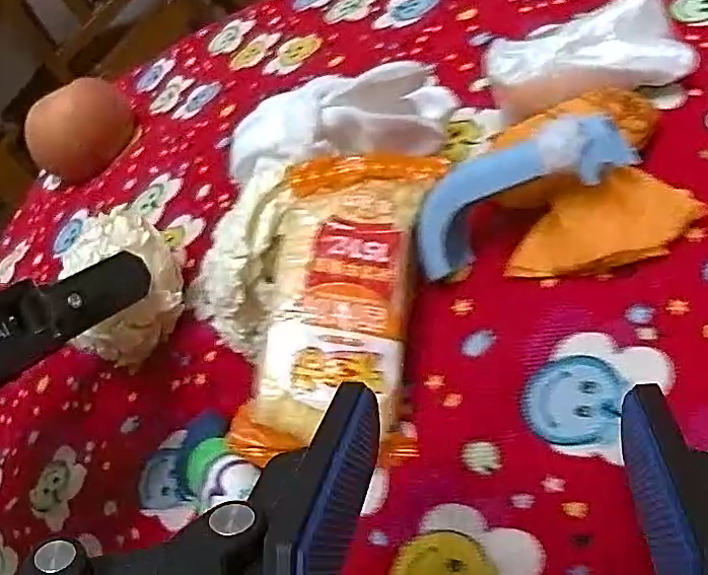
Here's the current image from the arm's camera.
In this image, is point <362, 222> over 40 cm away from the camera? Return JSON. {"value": false}
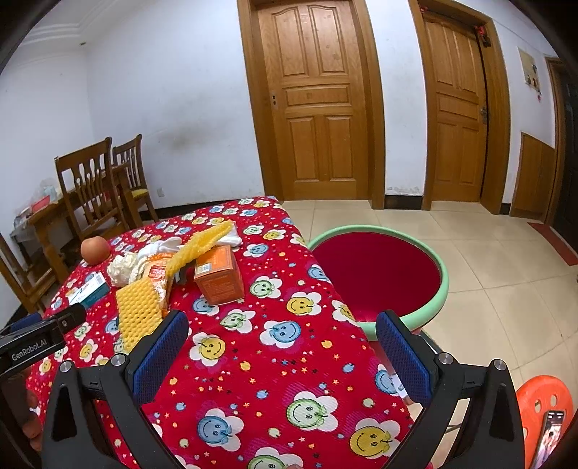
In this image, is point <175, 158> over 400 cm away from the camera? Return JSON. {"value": false}
